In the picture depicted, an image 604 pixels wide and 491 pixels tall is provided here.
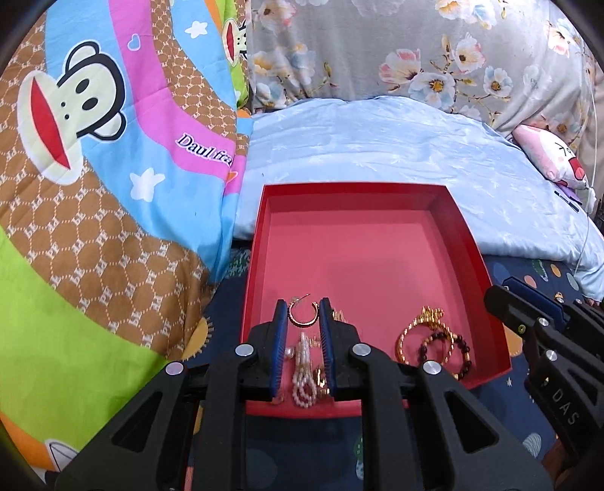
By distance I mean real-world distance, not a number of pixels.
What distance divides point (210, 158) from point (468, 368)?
0.466 metres

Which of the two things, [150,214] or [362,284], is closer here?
[362,284]

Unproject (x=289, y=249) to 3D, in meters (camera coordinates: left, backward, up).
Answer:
(0.015, -0.270, -0.005)

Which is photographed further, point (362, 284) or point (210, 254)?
point (210, 254)

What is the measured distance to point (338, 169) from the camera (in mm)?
402

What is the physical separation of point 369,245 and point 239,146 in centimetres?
33.8

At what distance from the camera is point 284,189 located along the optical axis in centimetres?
27.2

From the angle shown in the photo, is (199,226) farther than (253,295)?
Yes

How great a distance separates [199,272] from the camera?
245mm

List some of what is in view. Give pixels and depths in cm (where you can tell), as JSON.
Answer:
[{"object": "red tray", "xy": [468, 242], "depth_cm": 21.5}, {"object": "gold hoop earring", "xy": [302, 316]}, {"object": "cartoon monkey quilt", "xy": [94, 189]}, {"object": "floral cover", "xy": [415, 49]}, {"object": "pale blue blanket", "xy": [378, 151], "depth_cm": 47.0}, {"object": "gold bangle", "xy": [410, 340]}]

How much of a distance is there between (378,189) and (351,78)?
0.799m

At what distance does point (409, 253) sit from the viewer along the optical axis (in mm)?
258

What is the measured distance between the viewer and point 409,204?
0.289 metres

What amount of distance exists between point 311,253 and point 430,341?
0.164 meters

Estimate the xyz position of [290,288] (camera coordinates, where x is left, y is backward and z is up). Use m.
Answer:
(0.013, -0.241, -0.045)

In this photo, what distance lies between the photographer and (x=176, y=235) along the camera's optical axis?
25.5 centimetres

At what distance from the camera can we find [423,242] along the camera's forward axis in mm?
265

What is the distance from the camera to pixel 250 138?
549mm
